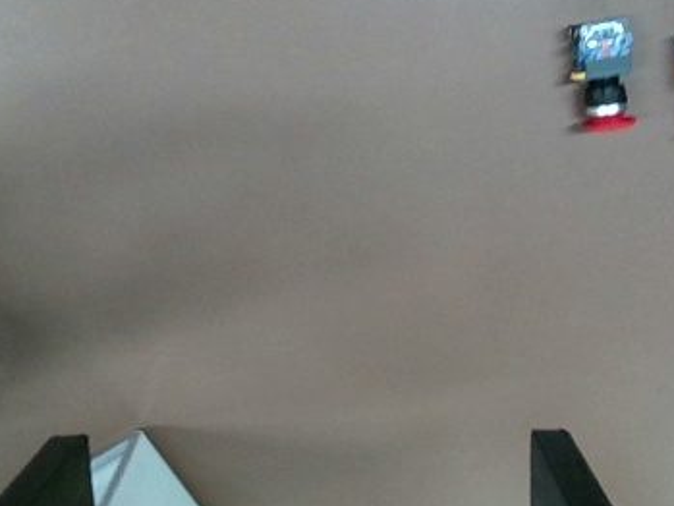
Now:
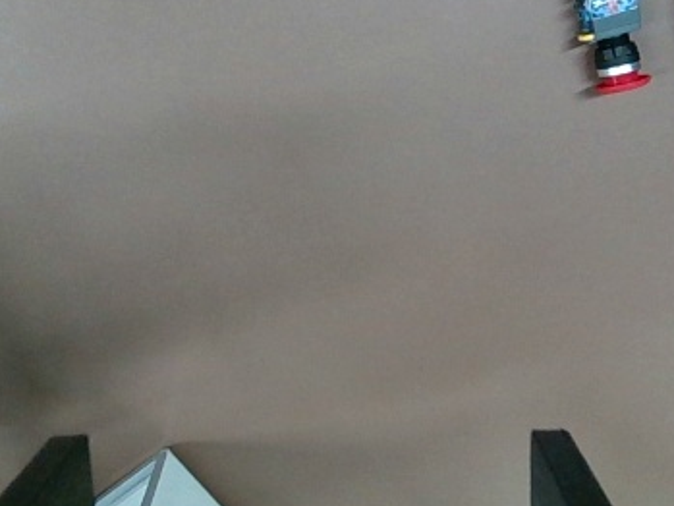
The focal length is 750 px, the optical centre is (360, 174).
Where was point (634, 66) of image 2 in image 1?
[621, 107]
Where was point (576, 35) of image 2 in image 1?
[569, 73]
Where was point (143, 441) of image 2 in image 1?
[118, 420]
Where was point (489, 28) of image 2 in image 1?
[487, 57]
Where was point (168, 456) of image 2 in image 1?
[141, 438]
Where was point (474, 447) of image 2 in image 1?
[435, 457]
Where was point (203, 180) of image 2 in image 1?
[201, 176]
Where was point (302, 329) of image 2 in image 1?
[281, 327]
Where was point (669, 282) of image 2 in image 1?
[637, 317]
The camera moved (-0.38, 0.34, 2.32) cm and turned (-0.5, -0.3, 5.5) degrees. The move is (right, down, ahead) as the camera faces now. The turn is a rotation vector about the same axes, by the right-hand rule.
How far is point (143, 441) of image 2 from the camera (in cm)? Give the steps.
Match in image 1: (118, 420)
Lens distortion: small
With the camera's turn undone = (118, 420) rotated by (0.5, 0.3, -5.5) degrees = (147, 434)
Disparity in y = 434 − 441 = -7 px, too small to triangulate
Depth ≈ 58.1 cm
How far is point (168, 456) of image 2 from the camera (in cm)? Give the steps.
Match in image 1: (141, 438)
Lens distortion: small
With the camera's turn undone = (141, 438) rotated by (0.5, 0.3, -5.5) degrees = (172, 450)
Disparity in y = 450 − 456 = -6 px, too small to triangulate
Depth ≈ 56.8 cm
